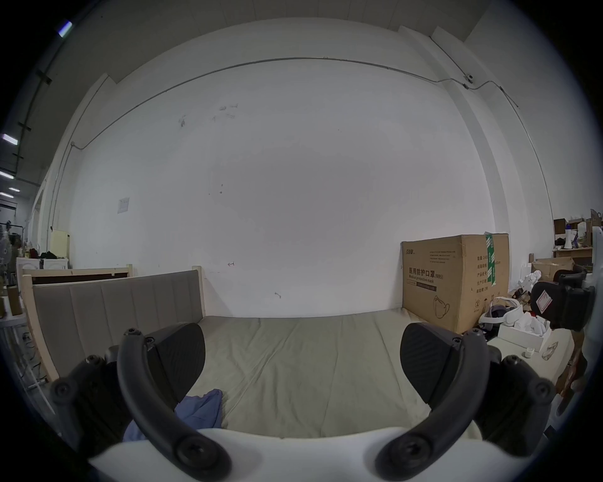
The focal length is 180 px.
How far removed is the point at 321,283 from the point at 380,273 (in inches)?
17.40

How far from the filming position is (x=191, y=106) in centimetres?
134.4

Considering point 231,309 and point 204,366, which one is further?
point 231,309

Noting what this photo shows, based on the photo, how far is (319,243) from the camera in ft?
4.012

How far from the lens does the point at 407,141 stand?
4.177 ft

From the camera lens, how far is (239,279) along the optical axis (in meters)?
1.209

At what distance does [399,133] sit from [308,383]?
188.6cm

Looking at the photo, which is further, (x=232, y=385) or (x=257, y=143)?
(x=257, y=143)

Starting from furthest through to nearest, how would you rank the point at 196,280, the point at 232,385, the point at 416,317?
the point at 196,280 > the point at 416,317 > the point at 232,385

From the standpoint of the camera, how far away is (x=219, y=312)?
3.908ft

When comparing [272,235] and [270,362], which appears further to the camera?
[272,235]

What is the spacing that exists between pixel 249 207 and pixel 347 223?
28.01 inches

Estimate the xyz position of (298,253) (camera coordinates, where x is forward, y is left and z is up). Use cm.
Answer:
(121.9, 2.2, -8.2)

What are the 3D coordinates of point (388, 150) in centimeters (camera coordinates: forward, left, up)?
(126.7, -73.5, 76.9)

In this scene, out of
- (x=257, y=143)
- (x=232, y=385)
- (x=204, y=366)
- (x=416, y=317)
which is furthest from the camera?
(x=257, y=143)

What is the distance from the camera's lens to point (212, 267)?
1216mm

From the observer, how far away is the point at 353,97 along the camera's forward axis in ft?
4.319

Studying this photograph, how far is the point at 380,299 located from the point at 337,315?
34.3 cm

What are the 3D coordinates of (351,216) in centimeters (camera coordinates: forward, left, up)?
(123.4, -35.8, 18.2)

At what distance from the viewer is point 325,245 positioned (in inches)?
48.10

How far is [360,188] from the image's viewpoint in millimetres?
1248

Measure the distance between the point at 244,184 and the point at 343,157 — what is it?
2.583 feet

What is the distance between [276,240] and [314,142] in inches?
32.64
